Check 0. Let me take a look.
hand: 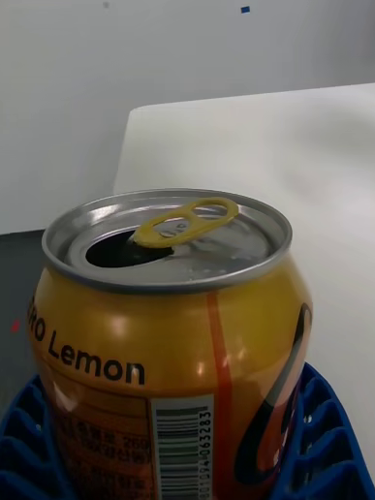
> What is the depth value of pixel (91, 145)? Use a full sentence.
The range from the camera to pixel (91, 145) is 5.4 feet.
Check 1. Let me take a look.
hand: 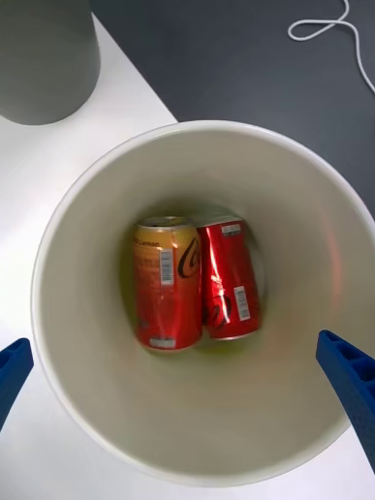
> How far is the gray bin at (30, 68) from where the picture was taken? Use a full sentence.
From the viewpoint of this photo, the gray bin at (30, 68) is 1.0 feet away.
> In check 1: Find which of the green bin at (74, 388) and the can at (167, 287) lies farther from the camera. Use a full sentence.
Seen from the camera, of the green bin at (74, 388) and the can at (167, 287) the further one is the can.
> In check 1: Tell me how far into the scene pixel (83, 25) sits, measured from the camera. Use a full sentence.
The distance between the lens and pixel (83, 25) is 1.1 feet.
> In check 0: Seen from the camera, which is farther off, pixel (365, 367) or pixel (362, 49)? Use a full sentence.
Between pixel (362, 49) and pixel (365, 367), the one that lies farther from the camera is pixel (362, 49).
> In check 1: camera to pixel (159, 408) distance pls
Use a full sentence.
The distance between the lens and pixel (159, 408) is 0.9 feet.
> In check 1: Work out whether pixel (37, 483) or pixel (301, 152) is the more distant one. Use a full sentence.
Depth comparison of pixel (37, 483) and pixel (301, 152): the farther is pixel (37, 483).
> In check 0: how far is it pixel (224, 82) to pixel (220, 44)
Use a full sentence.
The Euclidean distance from pixel (224, 82) to pixel (220, 44) measures 0.5 feet.
